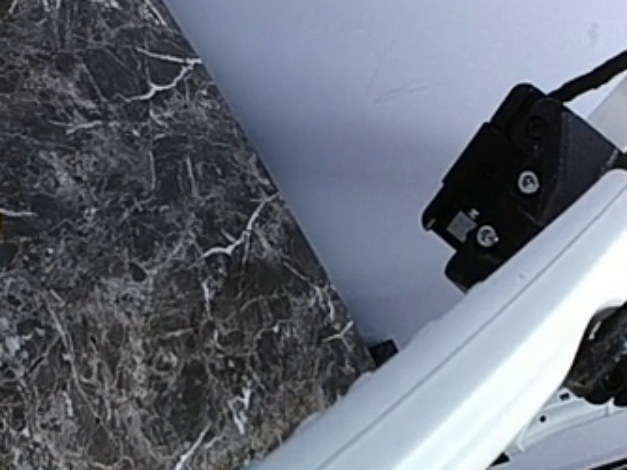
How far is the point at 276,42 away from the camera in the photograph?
0.75 metres

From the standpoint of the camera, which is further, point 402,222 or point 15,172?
point 402,222

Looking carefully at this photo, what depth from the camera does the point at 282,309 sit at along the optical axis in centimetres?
61.3

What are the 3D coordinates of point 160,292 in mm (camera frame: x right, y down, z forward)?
(-114, 42, 470)

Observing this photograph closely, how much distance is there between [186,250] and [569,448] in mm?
568

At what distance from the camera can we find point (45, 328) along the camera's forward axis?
36.1 centimetres

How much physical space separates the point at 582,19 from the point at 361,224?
0.35 m

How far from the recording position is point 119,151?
0.50 m

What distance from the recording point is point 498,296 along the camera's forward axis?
0.342ft

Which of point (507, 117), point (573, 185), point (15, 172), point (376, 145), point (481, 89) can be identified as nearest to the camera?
point (573, 185)

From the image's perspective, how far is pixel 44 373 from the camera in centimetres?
34.5

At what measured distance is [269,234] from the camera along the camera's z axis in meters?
0.66

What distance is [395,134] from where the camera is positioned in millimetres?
737

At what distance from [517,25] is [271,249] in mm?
362

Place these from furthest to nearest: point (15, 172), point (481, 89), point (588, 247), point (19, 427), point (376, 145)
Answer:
point (376, 145) > point (481, 89) > point (15, 172) > point (19, 427) > point (588, 247)

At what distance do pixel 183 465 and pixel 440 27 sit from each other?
528 mm

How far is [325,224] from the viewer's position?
0.79m

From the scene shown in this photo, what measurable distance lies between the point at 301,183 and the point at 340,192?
0.166 ft

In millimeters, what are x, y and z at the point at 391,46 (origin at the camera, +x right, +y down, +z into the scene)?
(91, -213, 710)

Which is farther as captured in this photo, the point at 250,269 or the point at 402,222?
the point at 402,222

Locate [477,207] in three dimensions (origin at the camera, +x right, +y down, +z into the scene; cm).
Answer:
(5.6, -1.0, 21.7)

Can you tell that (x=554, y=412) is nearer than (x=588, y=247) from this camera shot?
No

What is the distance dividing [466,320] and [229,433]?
15.68 inches
